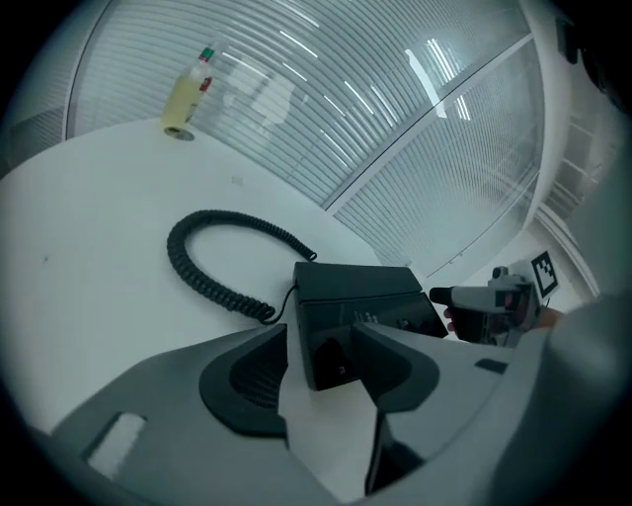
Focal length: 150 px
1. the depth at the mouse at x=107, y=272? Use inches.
I can't see the mouse here.
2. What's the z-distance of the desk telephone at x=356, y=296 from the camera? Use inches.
6.3 inches
